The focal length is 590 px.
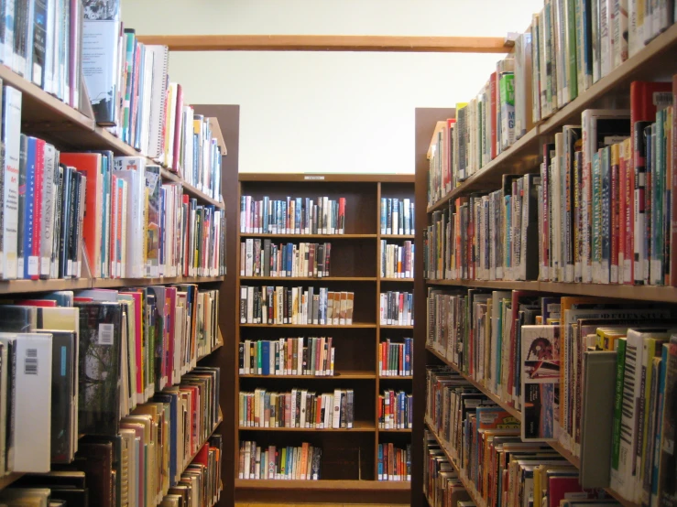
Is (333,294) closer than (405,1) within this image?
Yes

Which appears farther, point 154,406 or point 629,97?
point 154,406

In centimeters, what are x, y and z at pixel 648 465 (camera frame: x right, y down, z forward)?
(50, 34, 95)

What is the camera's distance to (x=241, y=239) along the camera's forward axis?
175 inches

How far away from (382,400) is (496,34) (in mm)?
3270

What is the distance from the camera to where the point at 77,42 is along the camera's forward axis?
1398 millimetres

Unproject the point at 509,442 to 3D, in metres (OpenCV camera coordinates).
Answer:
(0.56, 0.62, 1.92)

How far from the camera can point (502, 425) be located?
7.04 ft

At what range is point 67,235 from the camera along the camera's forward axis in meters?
1.38

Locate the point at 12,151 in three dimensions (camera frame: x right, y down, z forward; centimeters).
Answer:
(-61, -19, 110)

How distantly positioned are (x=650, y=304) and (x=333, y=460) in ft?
11.6

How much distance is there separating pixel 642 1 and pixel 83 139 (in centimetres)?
138

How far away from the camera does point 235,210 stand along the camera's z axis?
11.4 ft

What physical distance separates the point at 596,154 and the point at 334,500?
3604 mm

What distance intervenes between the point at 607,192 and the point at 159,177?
1.42m

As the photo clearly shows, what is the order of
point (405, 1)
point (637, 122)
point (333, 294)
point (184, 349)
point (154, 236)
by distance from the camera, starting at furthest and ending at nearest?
1. point (405, 1)
2. point (333, 294)
3. point (184, 349)
4. point (154, 236)
5. point (637, 122)

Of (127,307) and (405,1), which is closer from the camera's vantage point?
(127,307)

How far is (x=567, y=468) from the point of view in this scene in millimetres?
1498

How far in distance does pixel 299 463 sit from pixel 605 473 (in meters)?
3.53

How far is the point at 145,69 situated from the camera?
6.35 feet

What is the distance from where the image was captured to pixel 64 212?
53.8 inches

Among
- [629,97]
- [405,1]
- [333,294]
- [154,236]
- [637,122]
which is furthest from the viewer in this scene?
[405,1]

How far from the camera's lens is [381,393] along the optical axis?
447 centimetres
